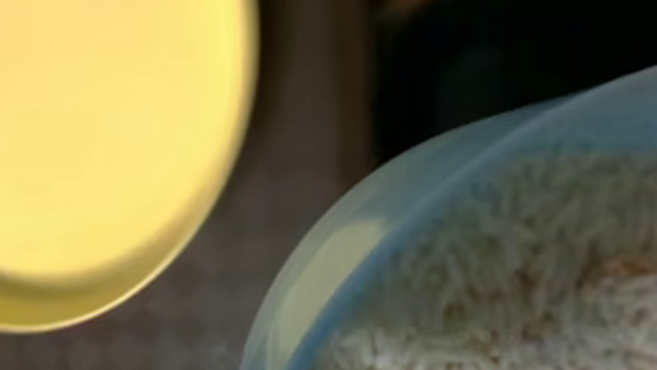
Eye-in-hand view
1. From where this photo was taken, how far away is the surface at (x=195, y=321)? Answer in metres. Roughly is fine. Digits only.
0.24
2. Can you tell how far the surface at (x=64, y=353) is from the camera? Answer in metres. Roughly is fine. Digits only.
0.26
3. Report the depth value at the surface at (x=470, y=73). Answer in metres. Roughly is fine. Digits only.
0.22
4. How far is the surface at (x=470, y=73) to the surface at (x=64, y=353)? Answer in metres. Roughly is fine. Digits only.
0.17
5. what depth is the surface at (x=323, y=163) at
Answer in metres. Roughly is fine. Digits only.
0.23
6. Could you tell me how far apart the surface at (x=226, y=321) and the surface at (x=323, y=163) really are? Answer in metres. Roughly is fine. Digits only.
0.06
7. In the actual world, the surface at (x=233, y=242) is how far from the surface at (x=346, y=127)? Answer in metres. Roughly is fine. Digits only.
0.05
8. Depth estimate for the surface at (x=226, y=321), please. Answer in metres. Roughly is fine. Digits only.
0.24
